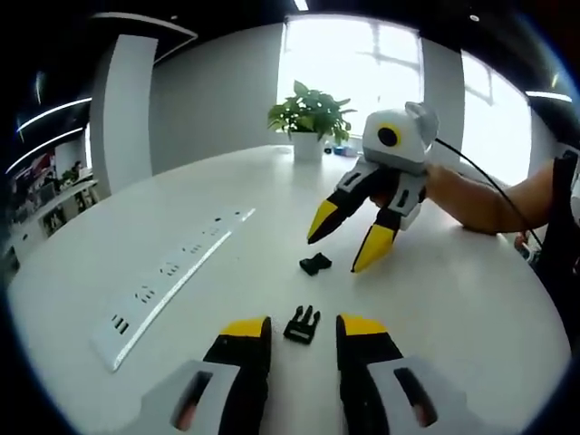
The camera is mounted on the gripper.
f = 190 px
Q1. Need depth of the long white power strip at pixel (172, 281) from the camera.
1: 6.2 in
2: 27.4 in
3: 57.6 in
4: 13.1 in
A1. 1

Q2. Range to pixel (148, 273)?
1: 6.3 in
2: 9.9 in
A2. 1

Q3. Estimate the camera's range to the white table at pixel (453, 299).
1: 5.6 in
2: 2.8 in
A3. 1

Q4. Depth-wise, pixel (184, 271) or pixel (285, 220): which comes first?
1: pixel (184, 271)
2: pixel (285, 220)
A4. 1

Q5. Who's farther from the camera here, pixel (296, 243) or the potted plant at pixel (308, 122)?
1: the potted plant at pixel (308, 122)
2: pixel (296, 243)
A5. 1

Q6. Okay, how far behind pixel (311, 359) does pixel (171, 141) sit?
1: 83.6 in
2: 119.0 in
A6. 1

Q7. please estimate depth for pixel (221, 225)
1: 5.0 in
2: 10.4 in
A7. 2

